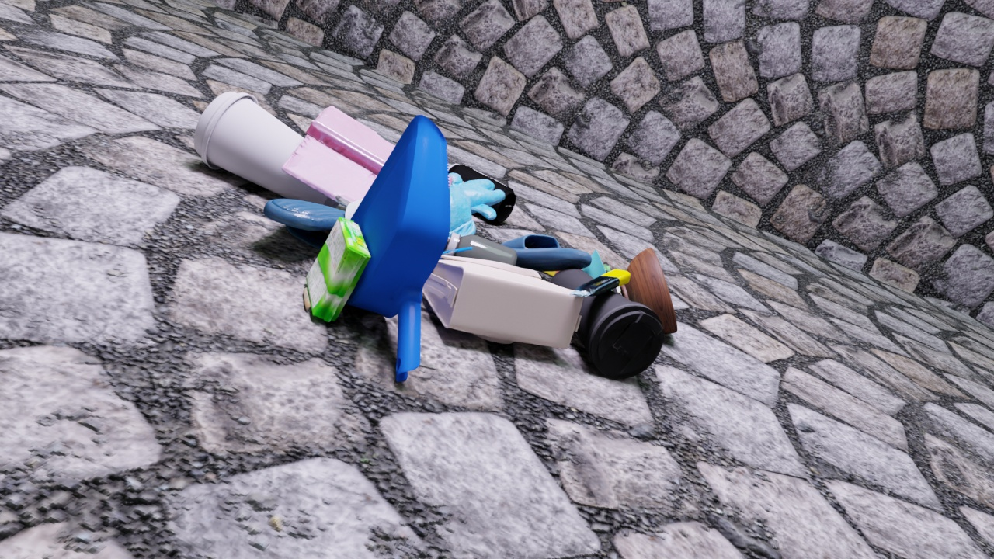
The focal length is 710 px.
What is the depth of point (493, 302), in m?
0.92
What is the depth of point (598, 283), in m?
0.94
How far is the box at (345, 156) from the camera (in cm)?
109.4
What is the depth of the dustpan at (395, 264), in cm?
79.9
